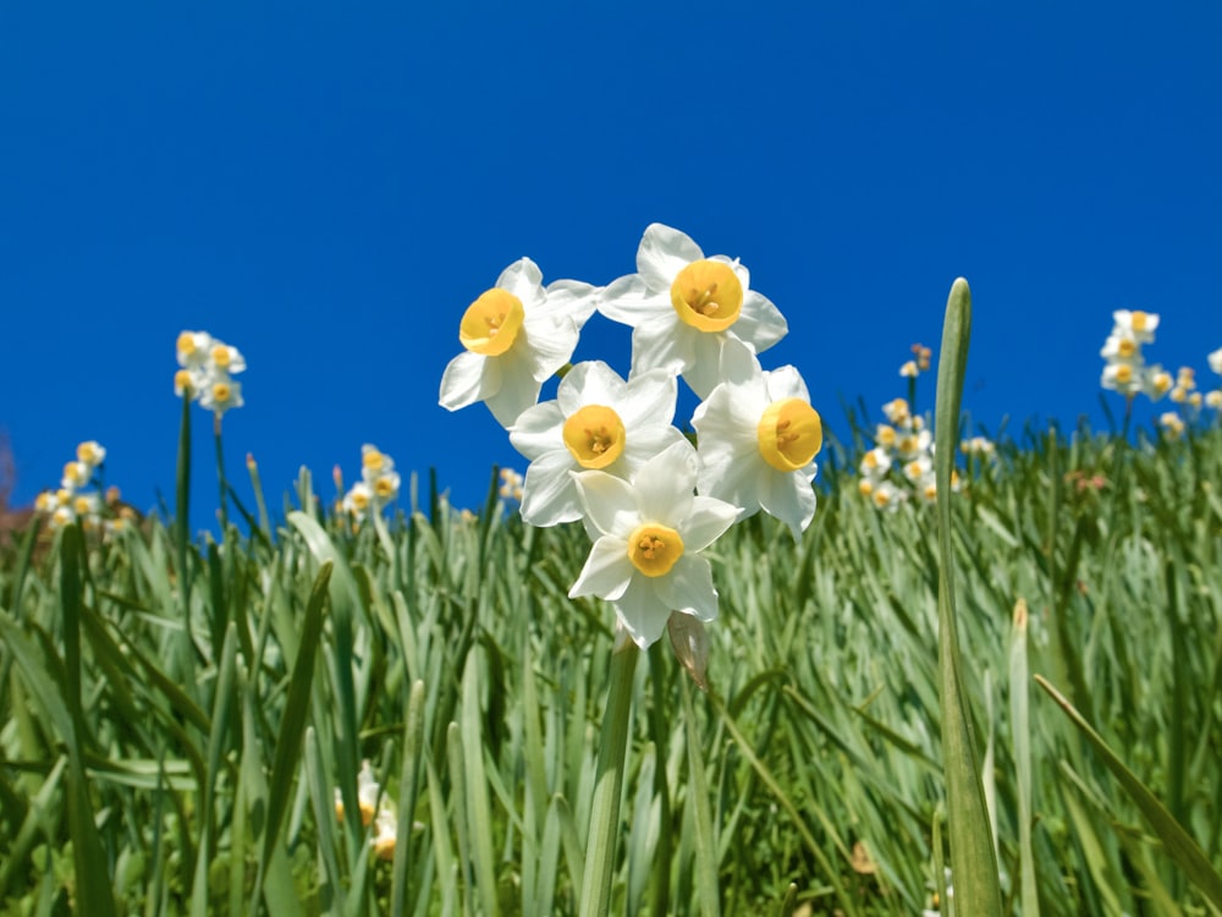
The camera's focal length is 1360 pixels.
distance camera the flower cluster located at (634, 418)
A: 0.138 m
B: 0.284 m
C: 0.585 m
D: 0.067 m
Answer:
B: 0.284 m
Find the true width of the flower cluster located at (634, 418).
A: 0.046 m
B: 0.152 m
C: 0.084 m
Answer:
C: 0.084 m
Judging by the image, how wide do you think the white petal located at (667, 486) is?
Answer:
0.012 m
